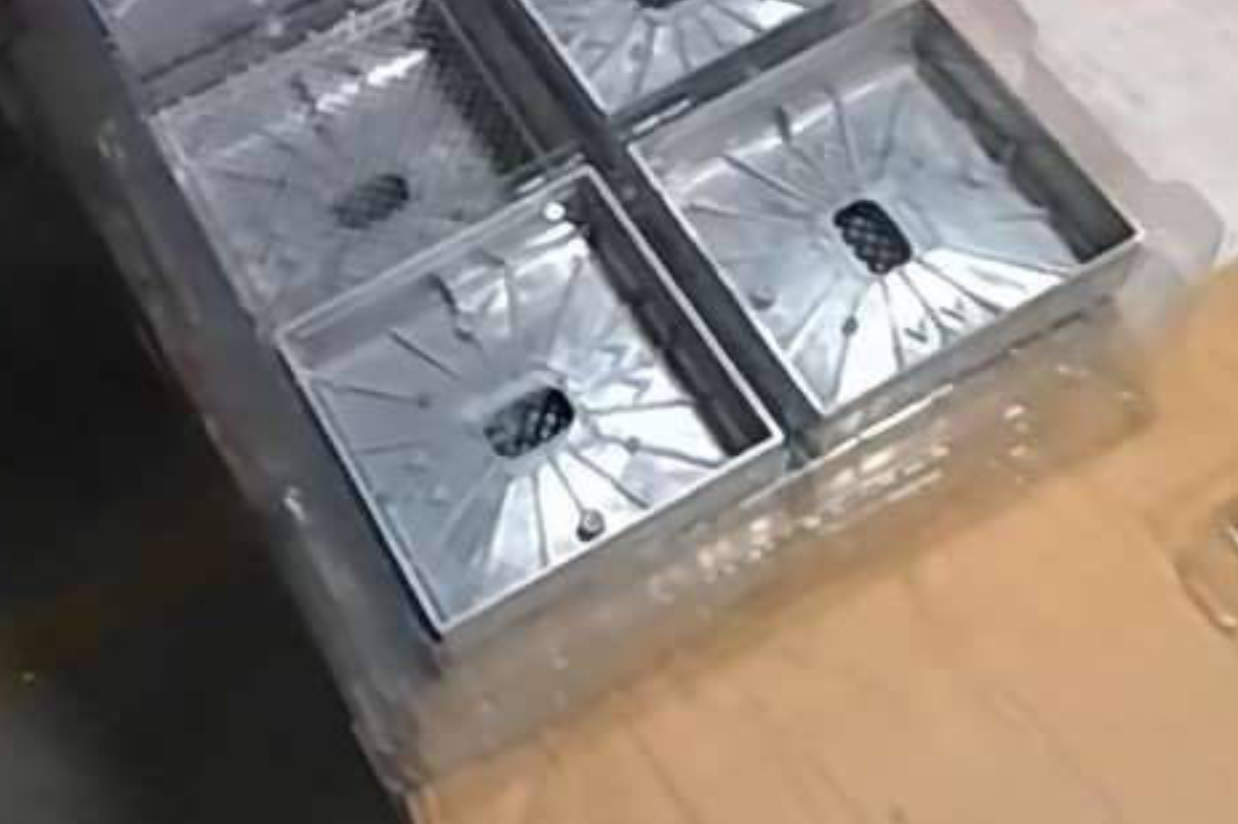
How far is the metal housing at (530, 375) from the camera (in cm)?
58.5
